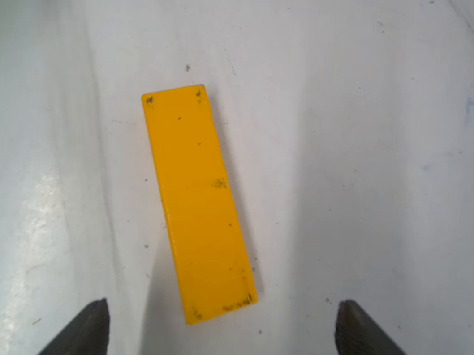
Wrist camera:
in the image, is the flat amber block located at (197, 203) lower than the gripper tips No.
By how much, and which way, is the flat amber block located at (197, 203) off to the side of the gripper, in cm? Looks like 1 centimeter to the left.
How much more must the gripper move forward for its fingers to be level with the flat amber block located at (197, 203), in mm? It's 36 millimeters.
